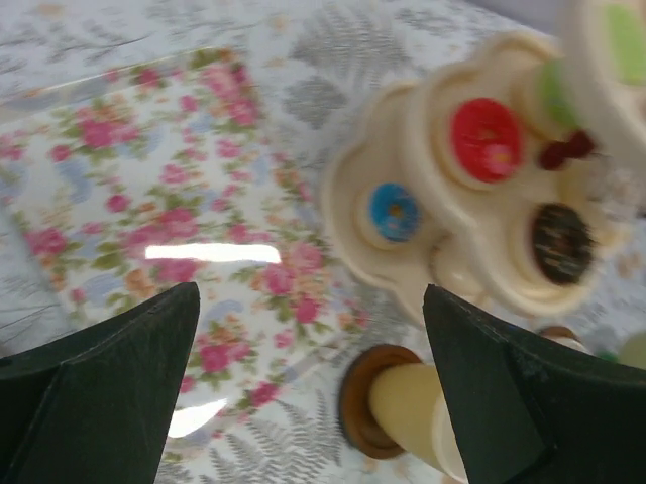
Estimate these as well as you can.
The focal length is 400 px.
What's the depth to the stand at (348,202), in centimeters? Roughly 39.6 centimeters.
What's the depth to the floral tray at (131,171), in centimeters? Roughly 31.6 centimeters.
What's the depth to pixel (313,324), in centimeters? Roughly 37.3 centimeters.
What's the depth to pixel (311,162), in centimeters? Roughly 39.3 centimeters.
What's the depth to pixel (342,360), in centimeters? Roughly 38.5 centimeters.
